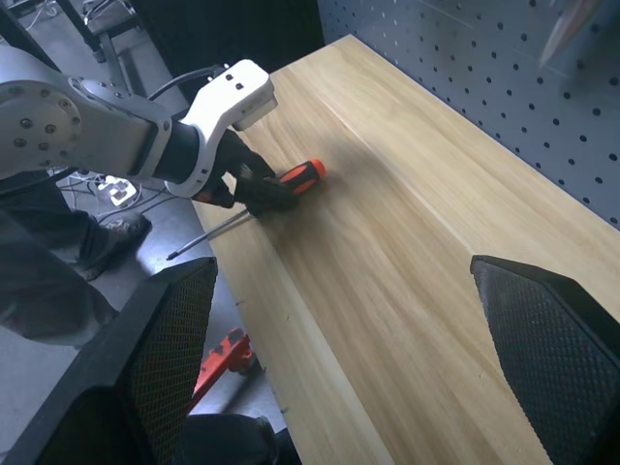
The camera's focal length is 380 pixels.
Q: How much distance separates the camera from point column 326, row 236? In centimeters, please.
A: Close to 34.9 cm.
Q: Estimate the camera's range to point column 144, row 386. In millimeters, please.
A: It's roughly 64 mm from the lens.
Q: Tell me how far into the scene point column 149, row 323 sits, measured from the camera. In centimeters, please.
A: Looks like 6.8 cm.
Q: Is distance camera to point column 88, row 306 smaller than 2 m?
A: yes
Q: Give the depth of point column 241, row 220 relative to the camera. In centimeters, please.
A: 38.6 cm from the camera.
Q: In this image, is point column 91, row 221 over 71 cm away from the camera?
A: yes
